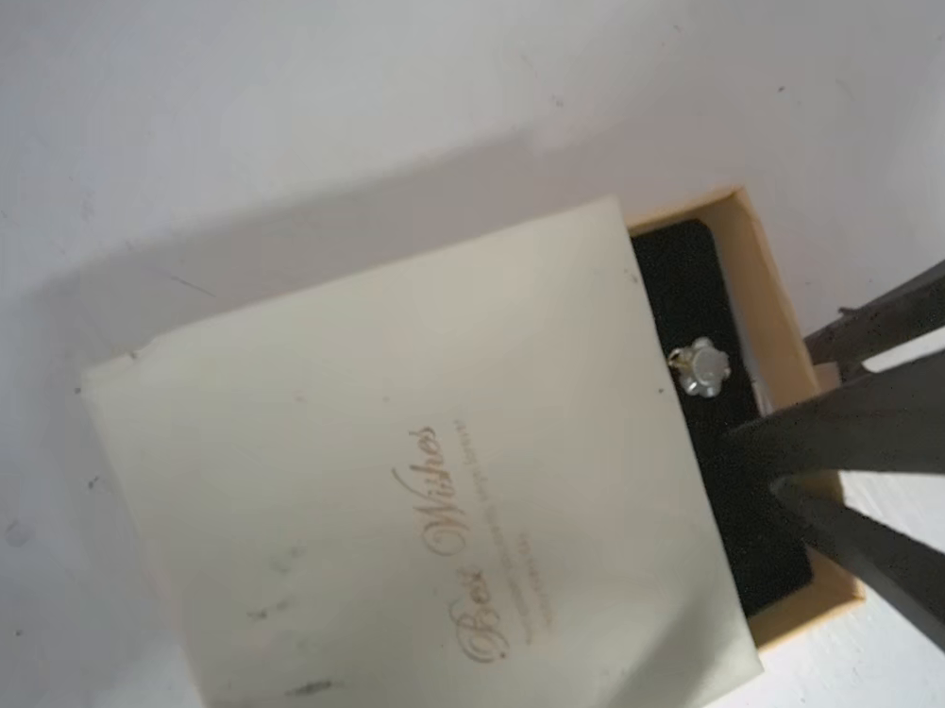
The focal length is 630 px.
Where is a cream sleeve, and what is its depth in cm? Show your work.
Pixel: (379, 468)
Endpoints: (186, 649), (692, 453)
Span in pixels = sqrt((692 - 186)^2 + (649 - 453)^2) = 543 px
Physical span ≈ 9.3 cm
Depth = focal length * physical span / span in pixels = 630 * 9.3 / 543 = 10.8 cm
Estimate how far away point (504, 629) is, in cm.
11.1
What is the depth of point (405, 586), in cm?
10.7
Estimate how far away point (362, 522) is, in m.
0.11
